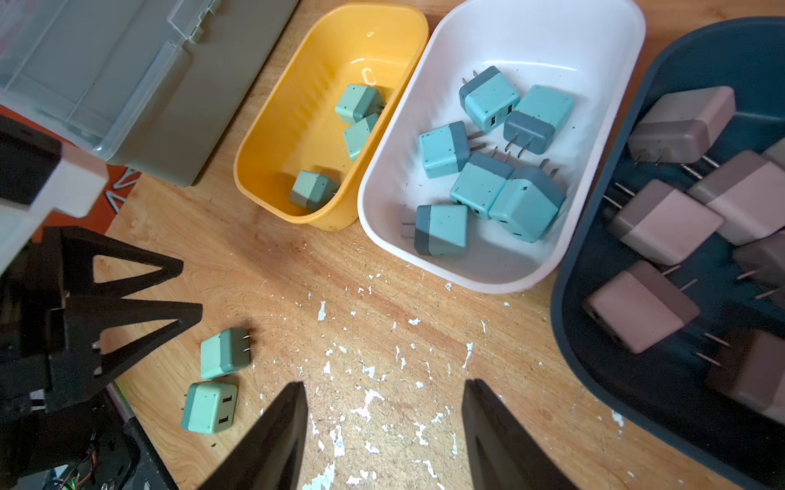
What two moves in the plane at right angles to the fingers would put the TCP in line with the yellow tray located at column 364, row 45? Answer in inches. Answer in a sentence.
Aligning the claw with the yellow tray located at column 364, row 45 in the gripper's own frame takes 1.2 in to the left and 5.5 in up.
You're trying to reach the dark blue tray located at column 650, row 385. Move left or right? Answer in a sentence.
Aligning the TCP with the dark blue tray located at column 650, row 385 requires a shift to the right.
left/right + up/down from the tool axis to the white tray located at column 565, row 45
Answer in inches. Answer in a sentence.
Depth aside, aligning with the white tray located at column 565, row 45 needs a move of 6.3 in to the right and 4.8 in up.
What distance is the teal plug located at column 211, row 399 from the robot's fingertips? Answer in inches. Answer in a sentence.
The gap between the jaw tips and the teal plug located at column 211, row 399 is about 11.0 in.
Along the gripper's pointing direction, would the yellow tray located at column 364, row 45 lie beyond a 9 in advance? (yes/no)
yes
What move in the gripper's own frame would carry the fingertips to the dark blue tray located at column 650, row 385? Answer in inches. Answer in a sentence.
In the end effector's own frame, reaching the dark blue tray located at column 650, row 385 takes a move of 7.1 in to the right, 3.1 in down and 2.6 in forward.
